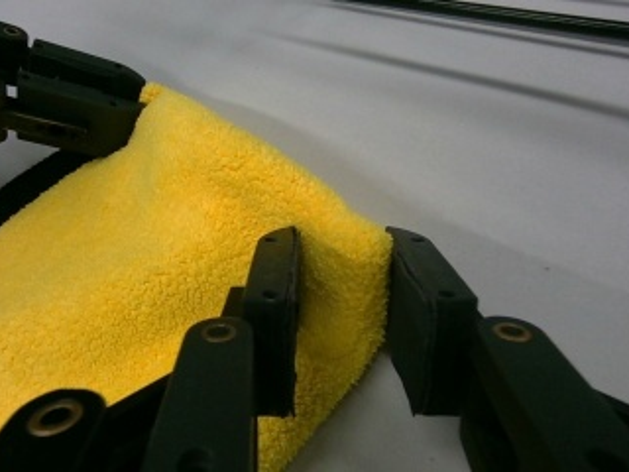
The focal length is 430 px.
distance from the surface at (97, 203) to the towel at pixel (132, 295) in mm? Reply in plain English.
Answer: It's about 58 mm.
